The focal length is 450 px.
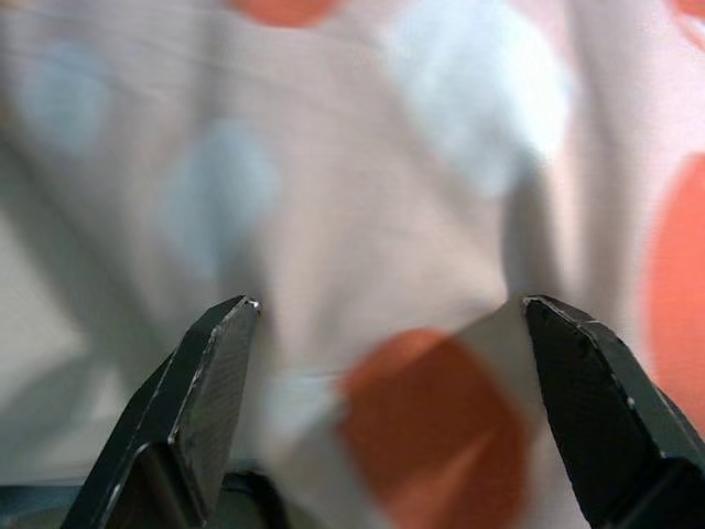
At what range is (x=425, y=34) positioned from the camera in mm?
100

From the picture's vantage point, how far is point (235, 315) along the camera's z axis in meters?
0.094

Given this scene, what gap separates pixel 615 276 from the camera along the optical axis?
100 millimetres

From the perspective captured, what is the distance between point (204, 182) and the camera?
10.9cm

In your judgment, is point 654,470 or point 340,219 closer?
point 654,470

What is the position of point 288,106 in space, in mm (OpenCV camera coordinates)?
(-15, -35, 104)

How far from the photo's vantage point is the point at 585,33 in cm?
9.7

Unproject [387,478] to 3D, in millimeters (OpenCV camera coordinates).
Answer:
(9, 56, 113)

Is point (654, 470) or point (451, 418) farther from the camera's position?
point (451, 418)

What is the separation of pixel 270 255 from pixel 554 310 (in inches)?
2.50

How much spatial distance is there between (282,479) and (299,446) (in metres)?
0.011

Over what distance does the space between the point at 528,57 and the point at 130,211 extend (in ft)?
0.335

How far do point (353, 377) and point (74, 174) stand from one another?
0.300ft

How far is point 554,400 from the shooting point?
91 millimetres

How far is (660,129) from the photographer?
0.095 m

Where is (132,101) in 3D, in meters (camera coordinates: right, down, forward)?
(-0.056, -0.040, 0.115)

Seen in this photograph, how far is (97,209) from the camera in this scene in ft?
0.393

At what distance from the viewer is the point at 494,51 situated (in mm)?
99

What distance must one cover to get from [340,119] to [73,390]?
0.111 metres

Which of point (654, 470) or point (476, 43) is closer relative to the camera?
point (654, 470)

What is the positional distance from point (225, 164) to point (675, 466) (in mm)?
102
